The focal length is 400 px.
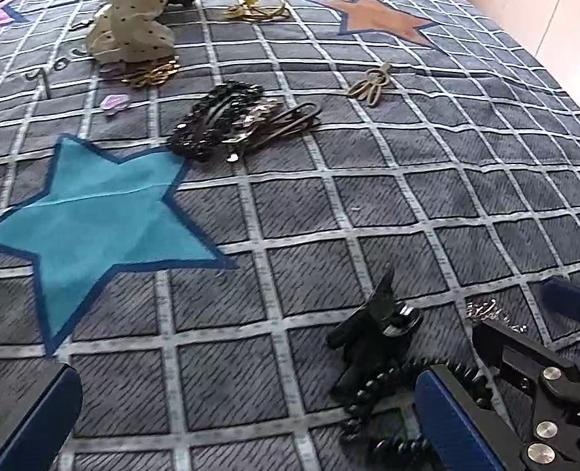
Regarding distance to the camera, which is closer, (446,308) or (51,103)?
(446,308)

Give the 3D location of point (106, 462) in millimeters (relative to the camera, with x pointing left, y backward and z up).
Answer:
(62, -114, -80)

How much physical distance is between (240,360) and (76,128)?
0.17 metres

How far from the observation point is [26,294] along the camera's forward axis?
147 mm

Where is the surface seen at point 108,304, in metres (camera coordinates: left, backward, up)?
(0.074, -0.151, -0.028)

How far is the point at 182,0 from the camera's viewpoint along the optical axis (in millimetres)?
329

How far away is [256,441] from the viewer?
0.13 meters

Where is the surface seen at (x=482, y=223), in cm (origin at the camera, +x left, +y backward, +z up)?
(-10.7, -20.6, 0.8)

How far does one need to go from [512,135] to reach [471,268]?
0.488 ft

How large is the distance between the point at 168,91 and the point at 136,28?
0.06 meters

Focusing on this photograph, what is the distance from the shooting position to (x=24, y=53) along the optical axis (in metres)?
0.27

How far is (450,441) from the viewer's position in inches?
3.36

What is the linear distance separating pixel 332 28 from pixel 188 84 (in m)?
0.16

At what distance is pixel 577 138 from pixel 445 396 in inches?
13.03

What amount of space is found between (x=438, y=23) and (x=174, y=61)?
30.6 cm

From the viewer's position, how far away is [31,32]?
298 mm

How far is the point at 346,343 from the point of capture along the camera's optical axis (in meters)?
0.15

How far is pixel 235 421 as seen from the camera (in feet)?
0.43

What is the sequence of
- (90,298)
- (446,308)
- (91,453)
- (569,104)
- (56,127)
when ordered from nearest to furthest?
1. (91,453)
2. (90,298)
3. (446,308)
4. (56,127)
5. (569,104)

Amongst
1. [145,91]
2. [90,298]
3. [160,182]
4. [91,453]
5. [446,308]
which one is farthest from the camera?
[145,91]

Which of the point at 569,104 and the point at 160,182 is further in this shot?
the point at 569,104

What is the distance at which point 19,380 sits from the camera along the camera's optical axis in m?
0.12

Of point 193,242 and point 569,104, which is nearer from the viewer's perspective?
point 193,242
